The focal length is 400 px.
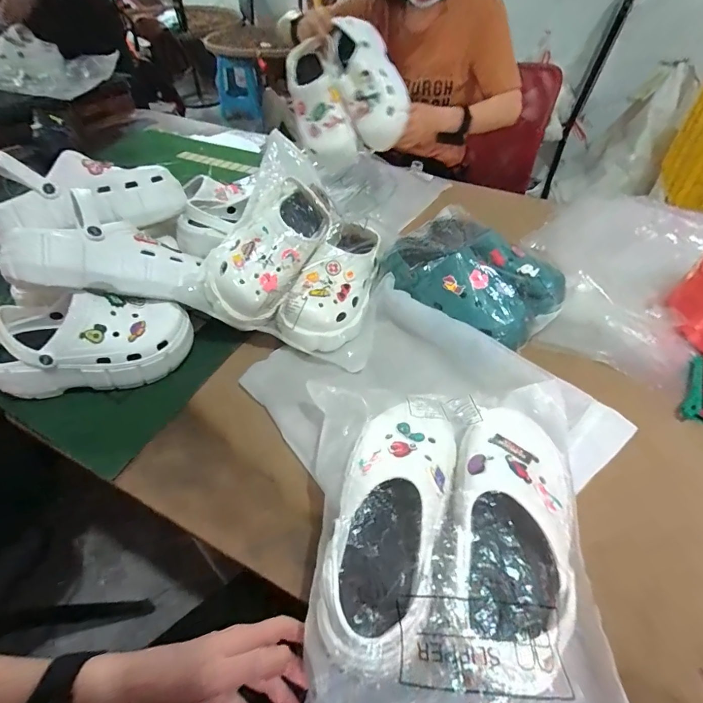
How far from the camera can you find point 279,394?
0.558 m

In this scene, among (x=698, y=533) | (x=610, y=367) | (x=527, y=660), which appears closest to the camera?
(x=527, y=660)

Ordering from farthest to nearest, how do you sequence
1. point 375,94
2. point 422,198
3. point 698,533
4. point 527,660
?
1. point 422,198
2. point 375,94
3. point 698,533
4. point 527,660

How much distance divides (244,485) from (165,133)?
3.739ft

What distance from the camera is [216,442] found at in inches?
20.29

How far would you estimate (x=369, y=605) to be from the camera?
0.315 metres

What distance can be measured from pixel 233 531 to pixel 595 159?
2440 millimetres

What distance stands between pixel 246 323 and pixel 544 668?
19.38 inches

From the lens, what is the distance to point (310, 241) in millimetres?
603

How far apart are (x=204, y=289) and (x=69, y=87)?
40.90 inches

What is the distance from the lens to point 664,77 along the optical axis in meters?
1.509

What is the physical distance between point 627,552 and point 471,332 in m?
0.291

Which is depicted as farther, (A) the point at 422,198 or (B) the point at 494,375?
(A) the point at 422,198

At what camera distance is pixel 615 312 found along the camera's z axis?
614 millimetres

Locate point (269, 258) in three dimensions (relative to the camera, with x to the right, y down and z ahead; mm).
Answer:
(-118, -134, 573)

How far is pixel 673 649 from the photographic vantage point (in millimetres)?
366

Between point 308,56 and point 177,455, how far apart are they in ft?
2.570

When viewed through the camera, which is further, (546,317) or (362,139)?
(362,139)

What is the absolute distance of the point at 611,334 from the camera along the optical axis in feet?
1.978

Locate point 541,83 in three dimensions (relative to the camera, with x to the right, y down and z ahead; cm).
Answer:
(52.2, -73.8, 108.9)

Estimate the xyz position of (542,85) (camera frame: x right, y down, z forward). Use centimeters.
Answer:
(52.7, -73.5, 109.3)

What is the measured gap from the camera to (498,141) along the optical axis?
121.6 centimetres
